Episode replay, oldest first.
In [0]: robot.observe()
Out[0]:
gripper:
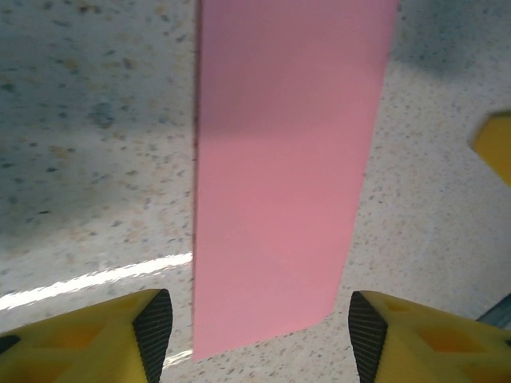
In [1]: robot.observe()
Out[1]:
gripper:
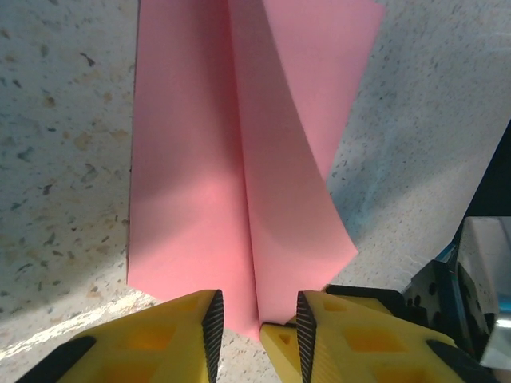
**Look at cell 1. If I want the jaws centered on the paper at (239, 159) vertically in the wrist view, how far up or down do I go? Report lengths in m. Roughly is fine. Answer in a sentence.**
You need 0.03 m up.

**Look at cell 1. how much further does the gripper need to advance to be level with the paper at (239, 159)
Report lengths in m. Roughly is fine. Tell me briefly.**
The paper at (239, 159): 0.04 m.

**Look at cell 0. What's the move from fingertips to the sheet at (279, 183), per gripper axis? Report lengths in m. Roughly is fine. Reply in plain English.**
Roughly 0.01 m to the right, 0.00 m up and 0.08 m forward.

